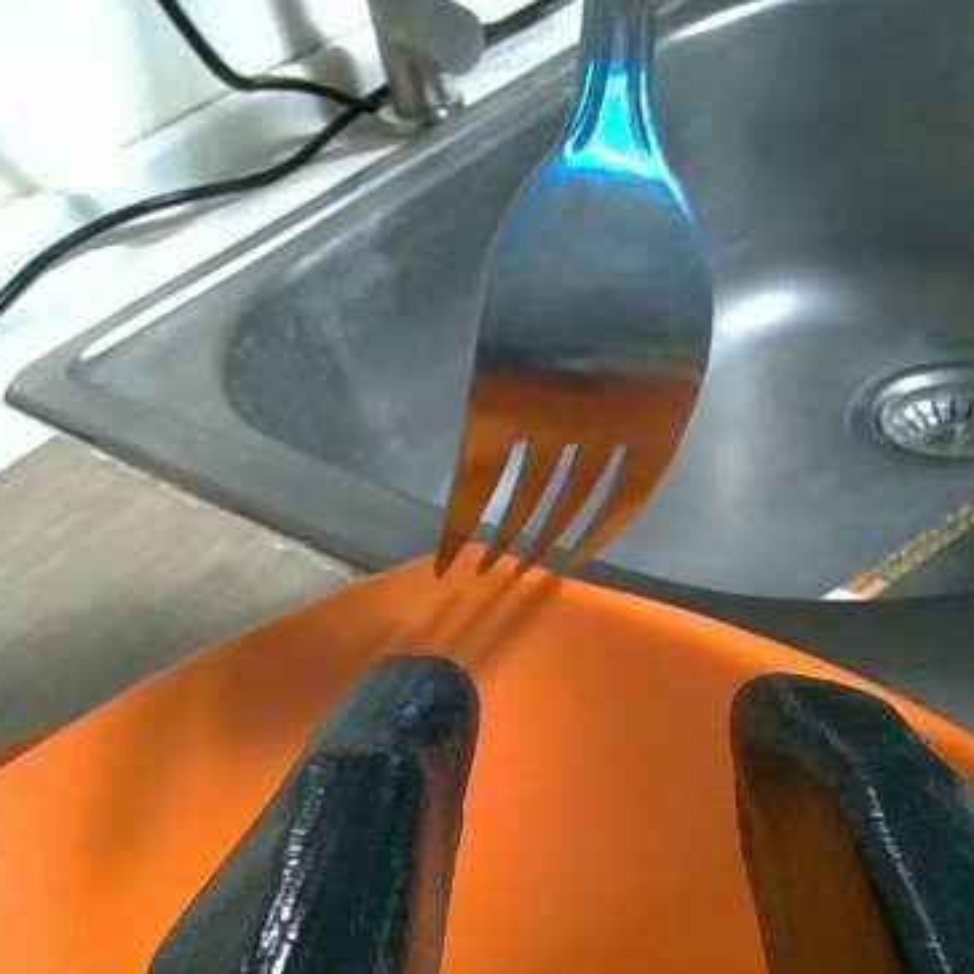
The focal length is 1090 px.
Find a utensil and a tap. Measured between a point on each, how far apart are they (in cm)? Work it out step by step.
Utensil: at (595, 314), depth ≈ 13.2 cm
Tap: at (429, 38), depth ≈ 49.4 cm
Gap across the image ≈ 23.4 cm
Depth gap = 49.4 - 13.2 = 36.2 cm
Distance = √(gap across the image² + depth gap²) = √(23.4² + 36.2²) = 43.1 cm
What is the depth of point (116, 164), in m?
0.498
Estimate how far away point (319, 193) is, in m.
0.496
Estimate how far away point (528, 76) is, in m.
0.559
